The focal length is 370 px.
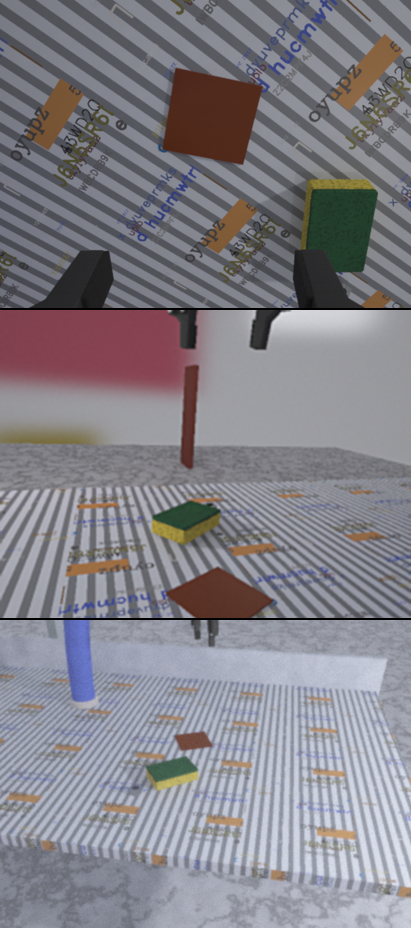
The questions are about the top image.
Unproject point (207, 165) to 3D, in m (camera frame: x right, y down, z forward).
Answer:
(0.003, 0.012, 0.406)

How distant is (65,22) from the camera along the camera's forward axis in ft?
1.16

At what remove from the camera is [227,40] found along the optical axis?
13.92 inches

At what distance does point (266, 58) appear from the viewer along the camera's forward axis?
359 millimetres

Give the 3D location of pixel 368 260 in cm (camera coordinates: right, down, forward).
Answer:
(20.2, 13.2, 44.8)

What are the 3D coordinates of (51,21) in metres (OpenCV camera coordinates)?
(-0.143, -0.124, 0.355)

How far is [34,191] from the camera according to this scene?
427mm

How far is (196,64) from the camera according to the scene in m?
0.36

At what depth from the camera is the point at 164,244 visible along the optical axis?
0.45 metres

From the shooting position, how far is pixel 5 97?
0.39 metres

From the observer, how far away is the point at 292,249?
44.5 cm

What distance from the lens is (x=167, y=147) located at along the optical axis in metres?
0.40
